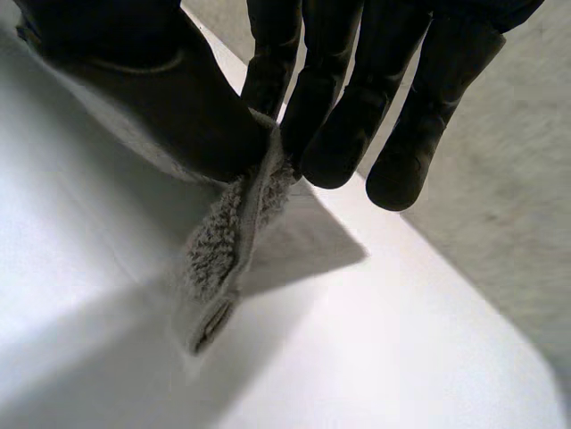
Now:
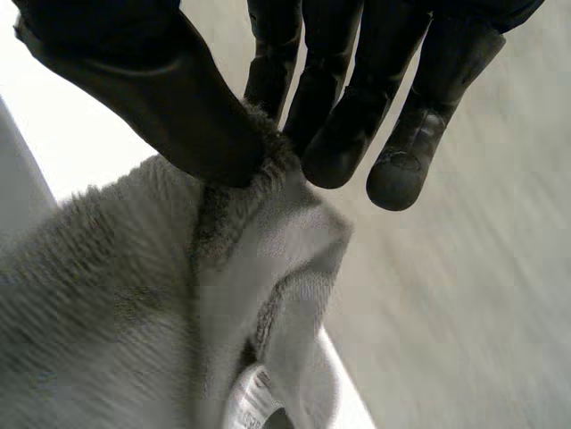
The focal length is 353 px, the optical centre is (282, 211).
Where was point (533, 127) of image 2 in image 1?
out of view
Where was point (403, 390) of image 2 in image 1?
[534, 291]
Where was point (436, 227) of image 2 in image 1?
[523, 133]
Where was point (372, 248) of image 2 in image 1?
[465, 172]
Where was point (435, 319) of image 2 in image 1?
[547, 217]
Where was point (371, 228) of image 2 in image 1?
[459, 154]
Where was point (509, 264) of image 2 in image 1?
out of view
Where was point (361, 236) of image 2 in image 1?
[452, 164]
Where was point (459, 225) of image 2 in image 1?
[546, 124]
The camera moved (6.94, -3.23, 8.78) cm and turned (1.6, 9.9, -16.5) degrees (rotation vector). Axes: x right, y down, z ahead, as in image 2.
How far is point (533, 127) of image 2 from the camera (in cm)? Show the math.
Same point in image 1: out of view, so can't triangulate
Depth by eye ≈ 47.9 cm
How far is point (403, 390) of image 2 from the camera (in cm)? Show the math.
Same point in image 1: (534, 291)
Lens distortion: small
Without the rotation = (534, 291) rotated by (-1.6, -9.9, 16.5) degrees = (423, 348)
Disparity in y = 348 - 390 = -42 px
Pixels from centre = 348 - 211 = 137 px
Depth = (focal length × move down - pixels from centre × move ahead) / disparity = (353 × (-3.23) - 137 × 8.78) / (-42) = (-1140.19 - 1202.86) / (-42) = -2343.05 / (-42) = 55.8 cm
